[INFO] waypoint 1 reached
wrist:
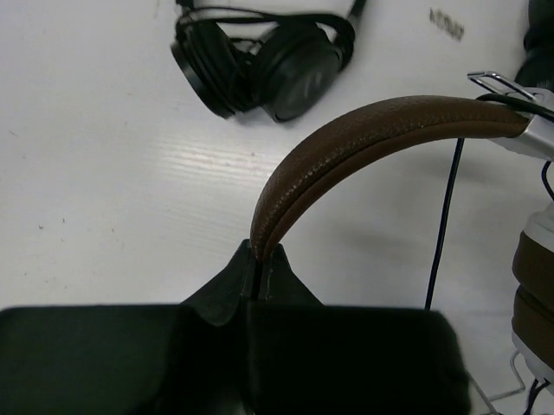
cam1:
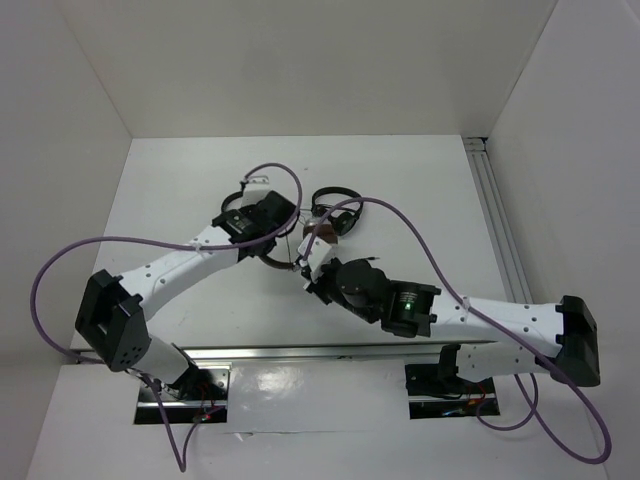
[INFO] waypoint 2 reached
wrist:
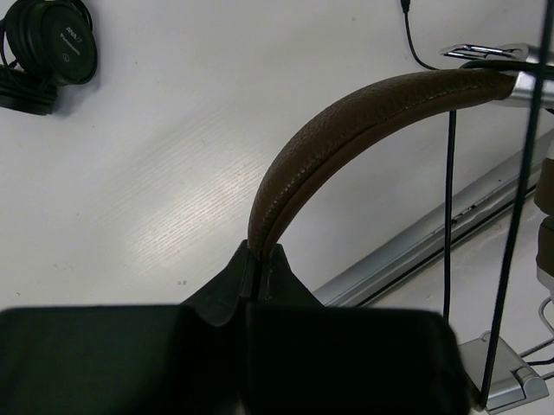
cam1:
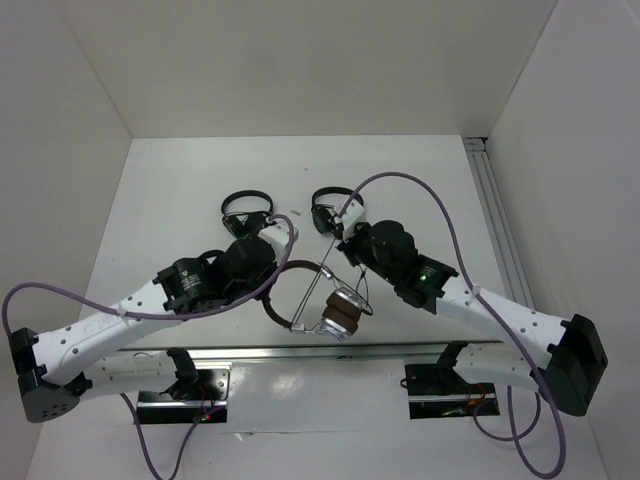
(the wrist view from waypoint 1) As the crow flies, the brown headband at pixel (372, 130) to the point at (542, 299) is 12.2 cm.
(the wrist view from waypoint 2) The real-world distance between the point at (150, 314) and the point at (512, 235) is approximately 37.8 cm.
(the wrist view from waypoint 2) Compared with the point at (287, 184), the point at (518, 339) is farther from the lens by 22.3 cm.
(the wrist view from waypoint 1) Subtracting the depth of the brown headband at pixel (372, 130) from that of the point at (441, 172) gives 16.7 cm.
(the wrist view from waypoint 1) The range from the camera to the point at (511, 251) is 26.3 cm.
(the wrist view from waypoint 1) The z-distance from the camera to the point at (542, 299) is 15.1 cm.
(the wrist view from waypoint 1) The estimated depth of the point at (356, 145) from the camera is 9.9 cm.
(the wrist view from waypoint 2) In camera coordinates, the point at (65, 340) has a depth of 3.2 cm.
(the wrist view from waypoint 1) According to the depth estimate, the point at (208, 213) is 29.7 cm from the camera.
